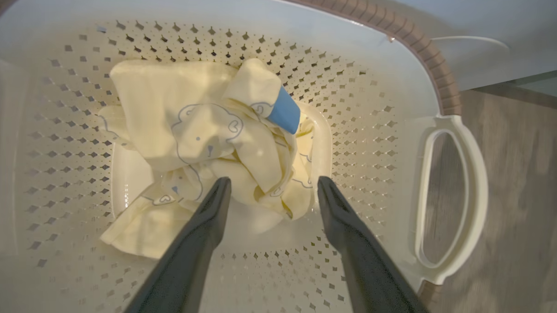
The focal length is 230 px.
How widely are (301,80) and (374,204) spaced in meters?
0.131

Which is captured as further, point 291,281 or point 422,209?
point 291,281

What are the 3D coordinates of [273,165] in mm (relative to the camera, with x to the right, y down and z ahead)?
(-4, 8, 185)

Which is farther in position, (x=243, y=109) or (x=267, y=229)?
(x=267, y=229)

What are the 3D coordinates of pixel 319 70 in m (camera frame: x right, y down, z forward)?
(0.036, -0.075, 0.195)

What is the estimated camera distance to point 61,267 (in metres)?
0.178

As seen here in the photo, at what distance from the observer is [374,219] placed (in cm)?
18.1

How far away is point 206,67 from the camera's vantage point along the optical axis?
18.9cm

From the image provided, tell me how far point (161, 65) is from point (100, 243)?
0.604 ft

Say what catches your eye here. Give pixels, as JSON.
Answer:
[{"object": "blue tag", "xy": [285, 111]}]

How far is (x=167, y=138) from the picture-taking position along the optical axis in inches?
7.53

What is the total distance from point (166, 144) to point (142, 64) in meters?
0.071

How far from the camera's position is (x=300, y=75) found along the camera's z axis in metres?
0.213

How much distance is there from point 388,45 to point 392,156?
7.8cm

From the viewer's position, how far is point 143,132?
19.1 centimetres

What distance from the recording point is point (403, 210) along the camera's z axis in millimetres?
158

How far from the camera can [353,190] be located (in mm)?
206

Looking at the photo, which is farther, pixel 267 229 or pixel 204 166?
pixel 267 229
